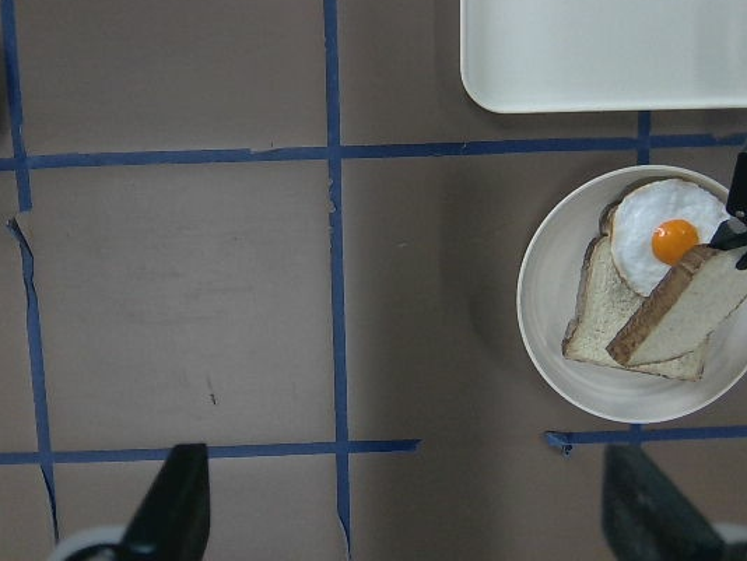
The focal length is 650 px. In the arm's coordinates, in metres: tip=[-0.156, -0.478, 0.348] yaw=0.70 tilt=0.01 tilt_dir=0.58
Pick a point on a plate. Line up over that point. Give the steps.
Plate: pixel (624, 396)
Going straight down, the gripper lands at: (361, 251)
Offset right in the picture ≈ 0.209 m
Offset up in the picture ≈ -0.118 m
Picture right, in the arm's axes = (cos(yaw), sin(yaw)) = (cos(0.70), sin(0.70)) = (0.765, 0.644)
Picture up, in the arm's axes = (-sin(yaw), cos(yaw)) = (-0.644, 0.765)
Move = offset right × picture right + offset up × picture up = 0.209 × (0.765, 0.644) + (-0.118) × (-0.644, 0.765) = (0.236, 0.044) m
New position = tip + move = (-0.156, -0.478) + (0.236, 0.044) = (0.080, -0.434) m
Length of the move = √(0.236² + 0.044²) = 0.240 m
Lined up before moving (within 0.02 m)? 0.240 ≥ 0.02, so no
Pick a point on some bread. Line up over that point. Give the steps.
Bread: pixel (702, 288)
Going straight down, the gripper lands at: (361, 251)
Offset right in the picture ≈ 0.221 m
Offset up in the picture ≈ -0.014 m
Picture right, in the arm's axes = (cos(yaw), sin(yaw)) = (cos(0.70), sin(0.70)) = (0.765, 0.644)
Picture up, in the arm's axes = (-sin(yaw), cos(yaw)) = (-0.644, 0.765)
Move = offset right × picture right + offset up × picture up = 0.221 × (0.765, 0.644) + (-0.014) × (-0.644, 0.765) = (0.178, 0.132) m
New position = tip + move = (-0.156, -0.478) + (0.178, 0.132) = (0.022, -0.346) m
Length of the move = √(0.178² + 0.132²) = 0.222 m
Lined up before moving (within 0.02 m)? 0.222 ≥ 0.02, so no
